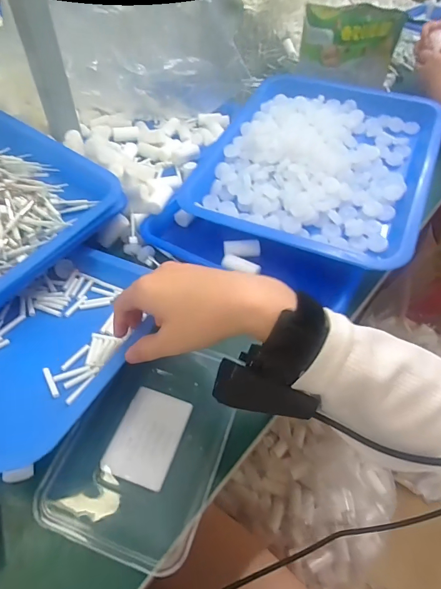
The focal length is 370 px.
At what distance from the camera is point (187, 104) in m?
0.629

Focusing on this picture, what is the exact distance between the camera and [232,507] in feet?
2.110

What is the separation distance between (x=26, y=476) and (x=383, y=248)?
15.39 inches

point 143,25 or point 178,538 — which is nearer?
point 178,538

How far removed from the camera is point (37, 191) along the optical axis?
1.284 ft

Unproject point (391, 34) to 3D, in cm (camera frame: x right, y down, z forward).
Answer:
(25.9, -39.5, 56.2)

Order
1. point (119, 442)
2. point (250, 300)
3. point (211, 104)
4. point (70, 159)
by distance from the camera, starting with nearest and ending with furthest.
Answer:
point (250, 300) < point (119, 442) < point (70, 159) < point (211, 104)

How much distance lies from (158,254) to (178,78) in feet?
1.116

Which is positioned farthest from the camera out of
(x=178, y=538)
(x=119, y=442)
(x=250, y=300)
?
(x=119, y=442)

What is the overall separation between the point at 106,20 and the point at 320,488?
0.794 m

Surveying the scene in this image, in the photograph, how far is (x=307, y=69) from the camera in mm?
595

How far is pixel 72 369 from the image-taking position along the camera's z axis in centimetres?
32.2

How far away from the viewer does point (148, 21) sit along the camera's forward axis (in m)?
0.539

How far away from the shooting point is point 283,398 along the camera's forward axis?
0.262m

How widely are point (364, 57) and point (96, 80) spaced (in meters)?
0.424

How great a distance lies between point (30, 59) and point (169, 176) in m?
0.207

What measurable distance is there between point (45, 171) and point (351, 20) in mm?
487

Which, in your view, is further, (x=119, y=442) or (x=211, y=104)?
(x=211, y=104)

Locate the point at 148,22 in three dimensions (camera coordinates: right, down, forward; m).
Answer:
(-0.106, -0.399, 0.539)

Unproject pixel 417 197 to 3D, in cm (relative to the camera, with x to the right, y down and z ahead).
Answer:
(21.9, -10.8, 41.5)

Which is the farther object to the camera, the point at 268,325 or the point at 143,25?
the point at 143,25

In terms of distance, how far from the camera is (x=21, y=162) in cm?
43.3

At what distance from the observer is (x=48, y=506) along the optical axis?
0.886 feet
